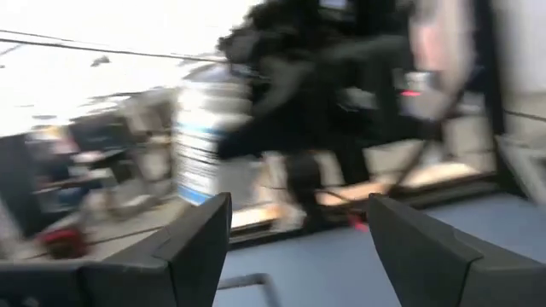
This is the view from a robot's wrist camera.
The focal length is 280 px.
**Question:** What's the depth of the held bottle at pixel (x=205, y=136) in this frame in cm?
**Answer:** 17

**Question:** Give me the range from the camera to point (x=314, y=252). Use cm.
**Answer:** 50

**Question:** what is distance of point (x=143, y=43) to the camera
Use cm.
**Answer:** 351

**Question:** Give me the range from the camera to point (x=444, y=194). Use cm.
**Answer:** 51

**Question:** Give me the range from the camera to point (x=316, y=215). Use cm.
**Answer:** 56

